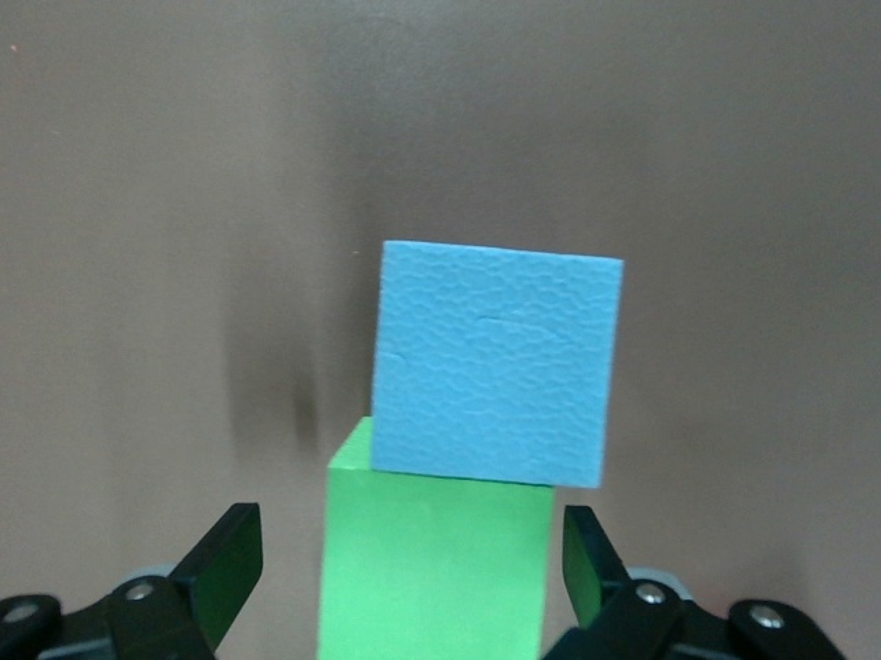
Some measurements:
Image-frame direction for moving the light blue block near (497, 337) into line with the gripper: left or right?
Left.
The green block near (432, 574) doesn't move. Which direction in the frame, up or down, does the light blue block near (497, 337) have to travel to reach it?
Down.
